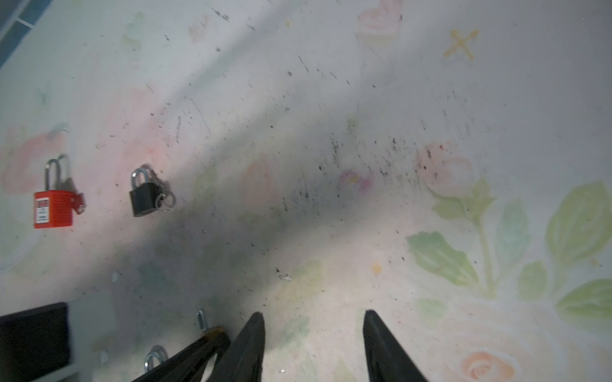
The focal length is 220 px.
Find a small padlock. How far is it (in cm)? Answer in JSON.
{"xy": [147, 194], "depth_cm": 23.8}
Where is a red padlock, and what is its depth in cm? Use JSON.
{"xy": [56, 203], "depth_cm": 27.7}
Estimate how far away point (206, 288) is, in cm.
22.4
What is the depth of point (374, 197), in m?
0.178
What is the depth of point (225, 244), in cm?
21.9
